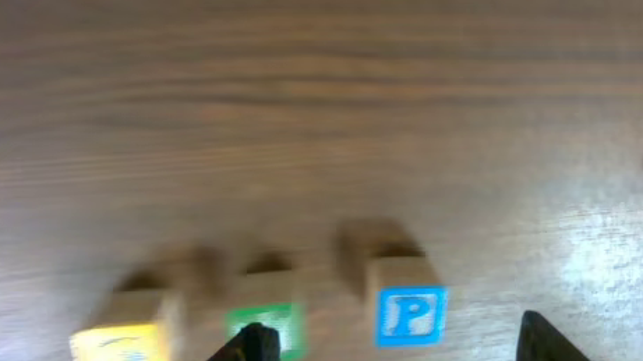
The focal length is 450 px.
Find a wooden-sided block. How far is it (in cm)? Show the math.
Location: (406, 290)
Opposite edges: (407, 257), (407, 346)
Span in the image = 346 - 257 = 89 px
Physical span: about 4.2 cm
Distance from the camera = focal length * physical span / span in the image = 450 * 4.2 / 89 = 21.2 cm
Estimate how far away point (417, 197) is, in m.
0.220
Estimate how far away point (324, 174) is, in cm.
21.0
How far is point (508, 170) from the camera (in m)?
0.224
